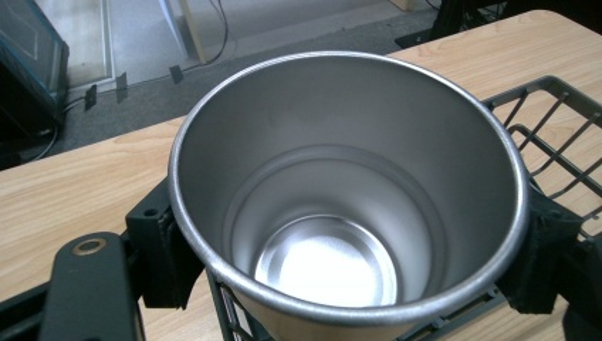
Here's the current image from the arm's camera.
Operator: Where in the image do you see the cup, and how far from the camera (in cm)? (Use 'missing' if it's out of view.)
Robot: (341, 213), 12.9 centimeters
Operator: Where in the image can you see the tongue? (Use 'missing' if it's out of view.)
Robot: missing
